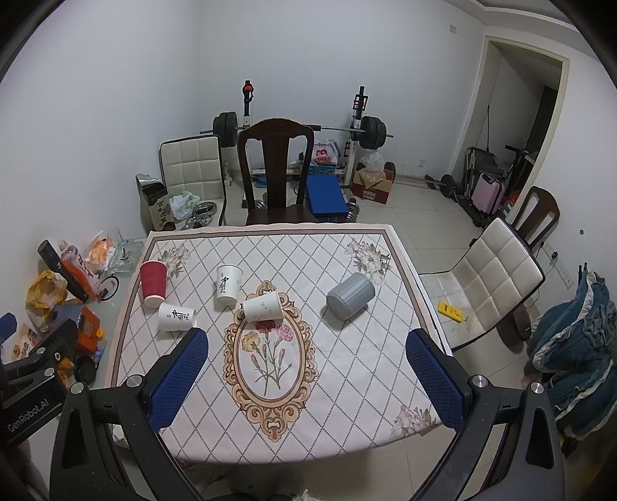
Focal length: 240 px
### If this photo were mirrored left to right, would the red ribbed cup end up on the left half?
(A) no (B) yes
A

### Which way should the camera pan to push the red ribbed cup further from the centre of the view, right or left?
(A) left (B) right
B

